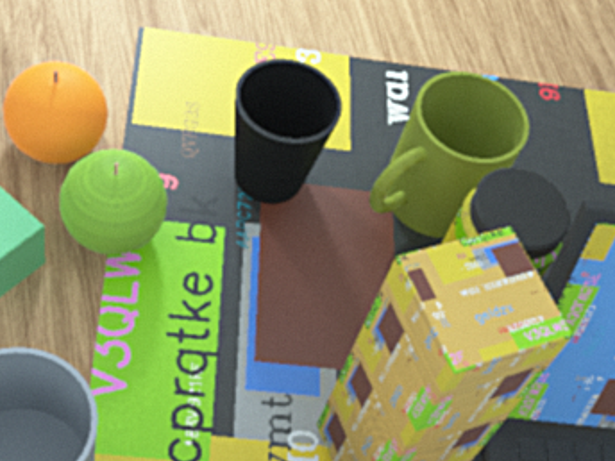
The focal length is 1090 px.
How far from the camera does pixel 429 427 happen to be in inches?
22.06

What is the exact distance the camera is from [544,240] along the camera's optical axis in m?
0.661

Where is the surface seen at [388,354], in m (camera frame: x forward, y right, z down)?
(0.565, 0.042, 0.064)

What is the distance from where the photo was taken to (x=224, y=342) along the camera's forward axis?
2.348ft

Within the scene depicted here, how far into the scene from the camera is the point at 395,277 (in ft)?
1.758

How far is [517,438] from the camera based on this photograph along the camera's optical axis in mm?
703

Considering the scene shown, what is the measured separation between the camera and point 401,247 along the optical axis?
0.784 m

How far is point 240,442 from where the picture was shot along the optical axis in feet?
2.229

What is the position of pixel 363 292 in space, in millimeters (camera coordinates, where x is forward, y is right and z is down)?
(757, 39, 43)

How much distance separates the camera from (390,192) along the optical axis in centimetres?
79.5

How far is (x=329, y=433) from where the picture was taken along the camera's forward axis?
675 millimetres
